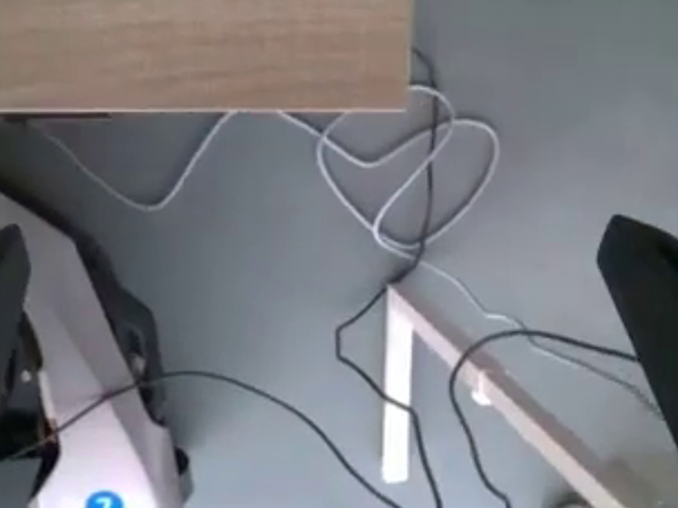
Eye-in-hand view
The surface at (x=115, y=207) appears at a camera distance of 106.5 centimetres.
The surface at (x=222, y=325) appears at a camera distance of 113.9 centimetres.
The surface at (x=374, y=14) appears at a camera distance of 34.5 centimetres.
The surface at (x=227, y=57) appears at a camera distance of 32.9 centimetres.
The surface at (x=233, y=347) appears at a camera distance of 115.0 centimetres.
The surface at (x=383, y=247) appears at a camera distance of 117.6 centimetres.
